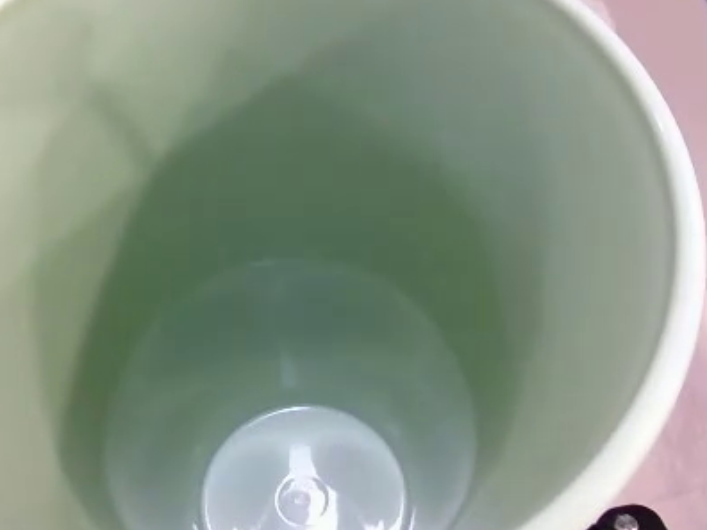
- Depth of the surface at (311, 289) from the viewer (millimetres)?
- Approximately 163 millimetres
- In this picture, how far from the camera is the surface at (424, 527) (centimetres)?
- Approximately 15.3 centimetres
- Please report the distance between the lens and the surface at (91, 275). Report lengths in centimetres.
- Approximately 12.9 centimetres
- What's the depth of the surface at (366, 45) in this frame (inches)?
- Approximately 4.7 inches
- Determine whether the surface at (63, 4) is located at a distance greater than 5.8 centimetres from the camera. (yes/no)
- Yes
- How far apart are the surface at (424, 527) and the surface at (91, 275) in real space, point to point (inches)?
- Approximately 3.9 inches
